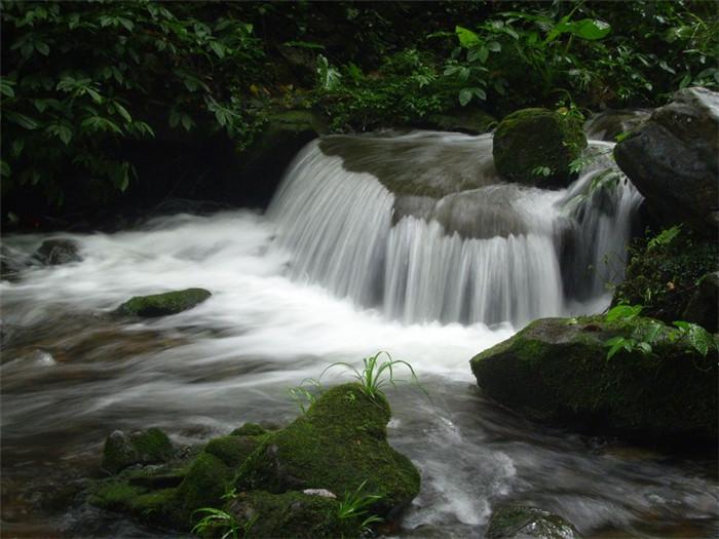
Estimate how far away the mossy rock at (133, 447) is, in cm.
359.4
